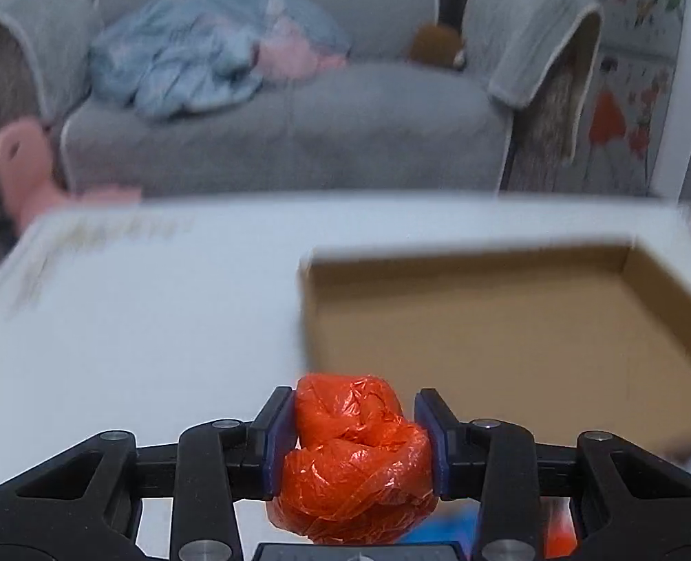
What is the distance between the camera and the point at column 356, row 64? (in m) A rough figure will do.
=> 1.35 m
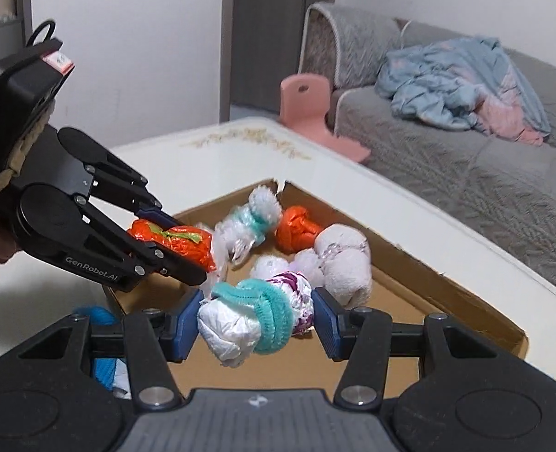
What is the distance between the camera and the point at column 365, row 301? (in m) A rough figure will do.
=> 0.24 m
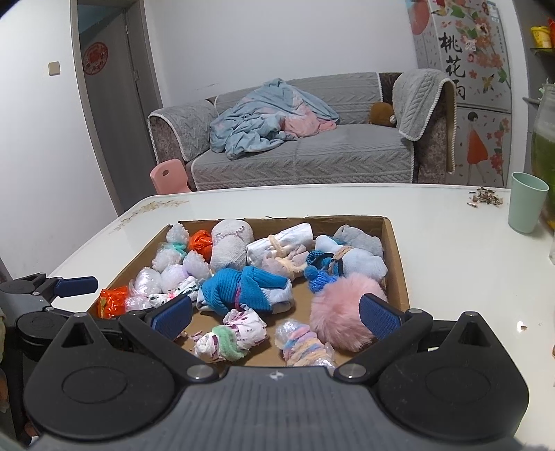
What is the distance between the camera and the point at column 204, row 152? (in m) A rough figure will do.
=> 1.28 m
